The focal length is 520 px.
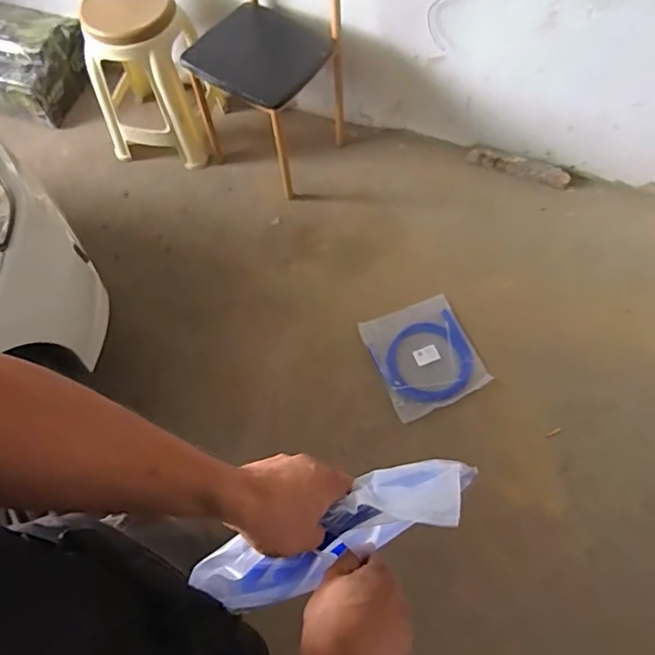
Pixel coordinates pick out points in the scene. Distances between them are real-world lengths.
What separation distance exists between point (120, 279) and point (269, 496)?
1576mm

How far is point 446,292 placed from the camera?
5.271ft

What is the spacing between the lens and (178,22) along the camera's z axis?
5.374 feet

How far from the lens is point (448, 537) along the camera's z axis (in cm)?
132.2

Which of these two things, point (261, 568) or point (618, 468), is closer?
point (261, 568)

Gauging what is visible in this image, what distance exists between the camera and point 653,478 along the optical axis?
4.421 feet

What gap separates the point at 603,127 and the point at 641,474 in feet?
3.335

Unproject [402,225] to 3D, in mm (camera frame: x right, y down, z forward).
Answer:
(247, -327, 1755)

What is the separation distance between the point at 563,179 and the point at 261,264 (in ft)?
3.392

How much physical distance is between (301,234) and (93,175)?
2.641 feet

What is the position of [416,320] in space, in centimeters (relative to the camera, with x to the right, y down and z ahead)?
(26.7, -1.5, 157.8)

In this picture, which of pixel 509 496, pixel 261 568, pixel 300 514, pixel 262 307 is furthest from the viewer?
pixel 262 307

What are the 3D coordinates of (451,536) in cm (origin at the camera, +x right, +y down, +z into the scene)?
(32.6, 54.8, 131.9)

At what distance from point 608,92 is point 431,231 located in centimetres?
60.1

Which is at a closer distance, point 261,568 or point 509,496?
point 261,568

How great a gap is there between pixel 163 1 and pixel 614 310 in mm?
1583

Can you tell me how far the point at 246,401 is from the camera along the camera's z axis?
1660 mm

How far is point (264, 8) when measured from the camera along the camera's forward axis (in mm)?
1661

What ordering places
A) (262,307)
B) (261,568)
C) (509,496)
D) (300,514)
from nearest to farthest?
(300,514)
(261,568)
(509,496)
(262,307)

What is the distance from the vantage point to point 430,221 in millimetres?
1739

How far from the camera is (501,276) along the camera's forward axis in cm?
162.6

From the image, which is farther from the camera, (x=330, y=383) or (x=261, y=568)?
(x=330, y=383)

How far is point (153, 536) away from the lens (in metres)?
0.572
